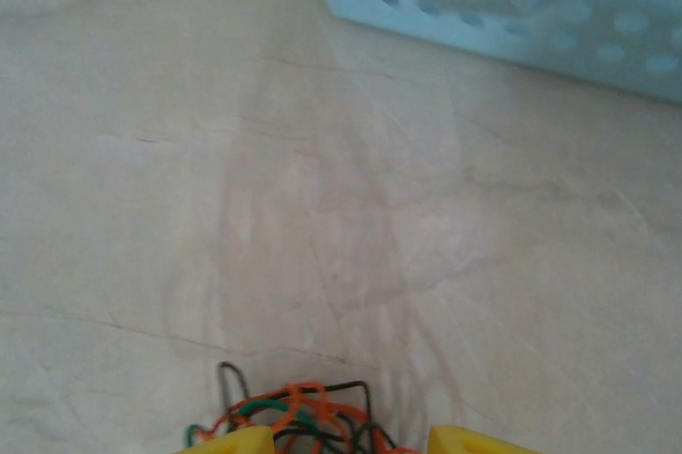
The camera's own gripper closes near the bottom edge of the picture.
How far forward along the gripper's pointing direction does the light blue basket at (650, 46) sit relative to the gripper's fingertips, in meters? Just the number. 0.076
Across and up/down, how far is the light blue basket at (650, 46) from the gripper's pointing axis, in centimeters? 8.5 right; 7.5 up
